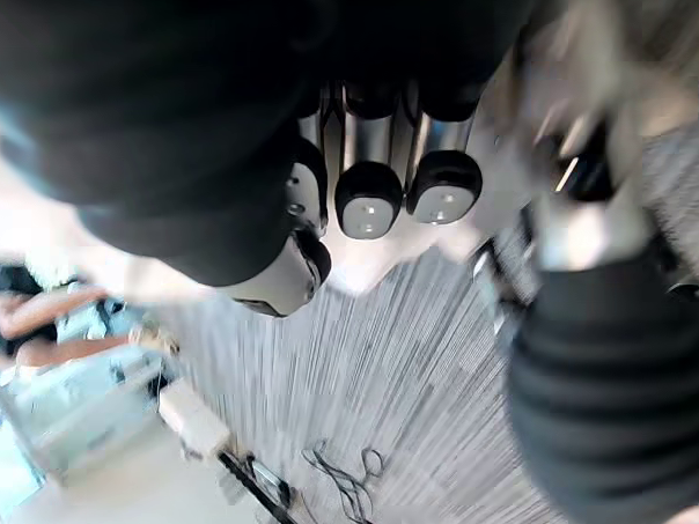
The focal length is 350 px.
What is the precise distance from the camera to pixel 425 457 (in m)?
1.103

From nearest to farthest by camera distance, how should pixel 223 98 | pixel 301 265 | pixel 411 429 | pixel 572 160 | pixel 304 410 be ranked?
pixel 223 98, pixel 301 265, pixel 572 160, pixel 411 429, pixel 304 410

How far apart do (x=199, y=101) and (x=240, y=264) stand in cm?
3.7

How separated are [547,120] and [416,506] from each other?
4.860 feet

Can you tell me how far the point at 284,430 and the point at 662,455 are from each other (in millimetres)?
1793

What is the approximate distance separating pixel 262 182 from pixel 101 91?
2.9 cm

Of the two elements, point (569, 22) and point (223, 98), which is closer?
point (223, 98)

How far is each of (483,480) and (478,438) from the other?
169 millimetres

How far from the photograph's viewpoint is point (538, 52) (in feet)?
0.434

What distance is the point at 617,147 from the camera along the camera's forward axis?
0.136 m

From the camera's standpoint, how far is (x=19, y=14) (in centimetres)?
3.7

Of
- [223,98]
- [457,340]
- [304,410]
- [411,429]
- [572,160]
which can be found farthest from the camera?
[304,410]

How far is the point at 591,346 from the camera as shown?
0.466 feet

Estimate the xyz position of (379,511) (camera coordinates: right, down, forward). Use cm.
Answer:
(12.6, 107.3, 145.4)

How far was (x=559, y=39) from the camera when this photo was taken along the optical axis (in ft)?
0.418

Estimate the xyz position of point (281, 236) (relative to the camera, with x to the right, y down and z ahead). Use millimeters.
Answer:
(-16, -6, 82)

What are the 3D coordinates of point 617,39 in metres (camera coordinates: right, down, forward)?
(0.093, -0.077, 0.127)

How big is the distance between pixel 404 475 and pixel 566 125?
4.469 ft

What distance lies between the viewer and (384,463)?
126.5 cm

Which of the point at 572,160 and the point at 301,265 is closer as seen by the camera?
the point at 301,265

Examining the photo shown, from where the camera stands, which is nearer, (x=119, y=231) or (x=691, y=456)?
(x=119, y=231)

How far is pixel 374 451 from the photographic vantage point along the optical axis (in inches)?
50.17

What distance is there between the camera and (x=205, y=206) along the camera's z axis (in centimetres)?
6.5
